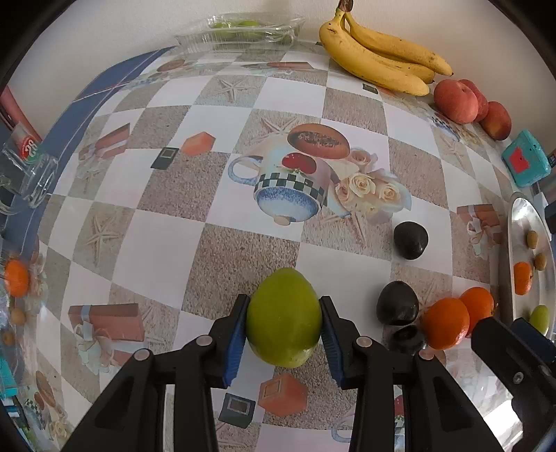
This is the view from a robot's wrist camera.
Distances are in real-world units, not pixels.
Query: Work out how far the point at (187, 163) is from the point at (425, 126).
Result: Approx. 26.0 centimetres
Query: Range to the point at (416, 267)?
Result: Approx. 13.7 centimetres
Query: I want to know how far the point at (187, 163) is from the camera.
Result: Approx. 15.5 centimetres
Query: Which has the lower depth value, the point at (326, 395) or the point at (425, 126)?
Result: The point at (326, 395)
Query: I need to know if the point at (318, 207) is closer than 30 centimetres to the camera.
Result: Yes
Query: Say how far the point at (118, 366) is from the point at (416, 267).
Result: Approx. 23.8 centimetres
